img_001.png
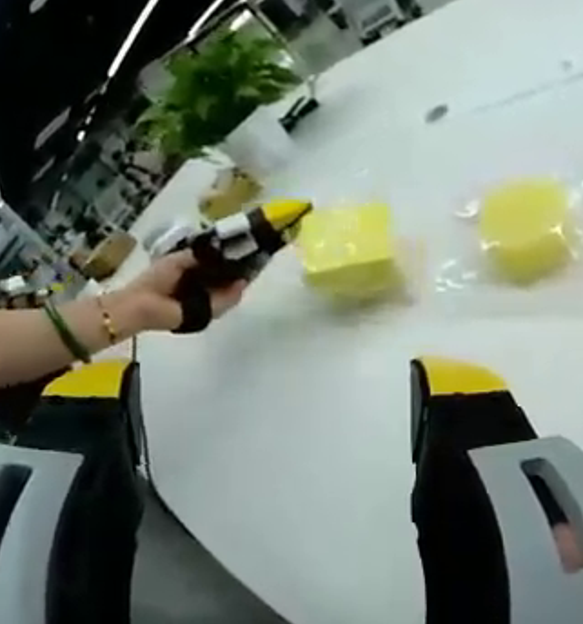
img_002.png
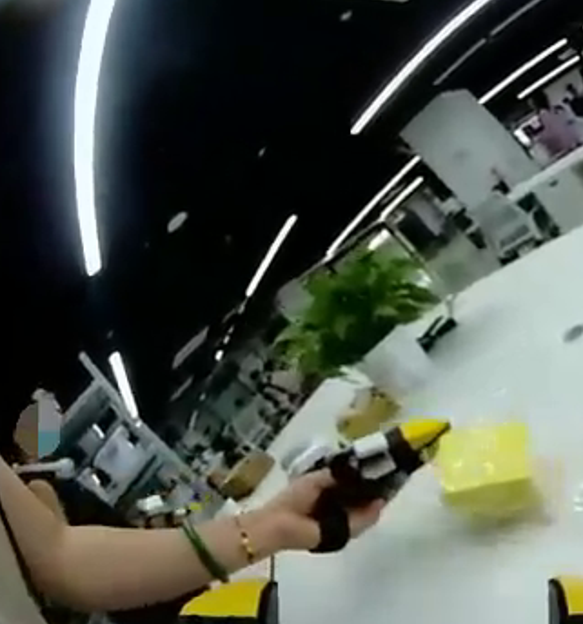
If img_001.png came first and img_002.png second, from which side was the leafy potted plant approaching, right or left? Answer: left
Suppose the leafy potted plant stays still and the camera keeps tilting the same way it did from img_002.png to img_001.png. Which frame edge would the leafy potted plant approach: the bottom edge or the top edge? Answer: the top edge
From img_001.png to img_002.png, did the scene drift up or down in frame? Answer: down
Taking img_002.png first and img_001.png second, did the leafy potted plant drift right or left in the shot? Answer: left
